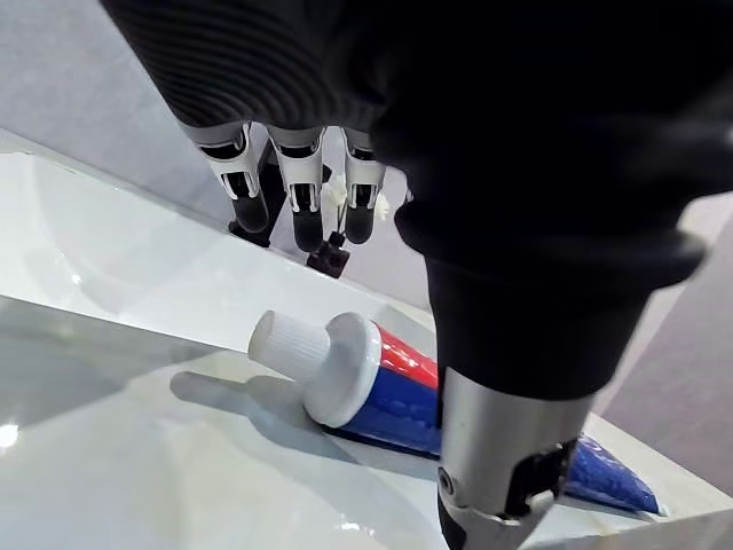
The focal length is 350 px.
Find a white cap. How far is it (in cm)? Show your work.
Location: (291, 346)
Opposite edges: (255, 327), (323, 361)
Apparent size = √((323 - 255)² + (361 - 327)²) = 76 px
Physical size ≈ 2.4 cm
Distance = focal length × physical size / apparent size = 350 × 2.4 / 76 = 11.1 cm
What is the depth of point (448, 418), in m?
0.070
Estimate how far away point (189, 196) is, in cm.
46.2
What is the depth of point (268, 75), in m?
0.068
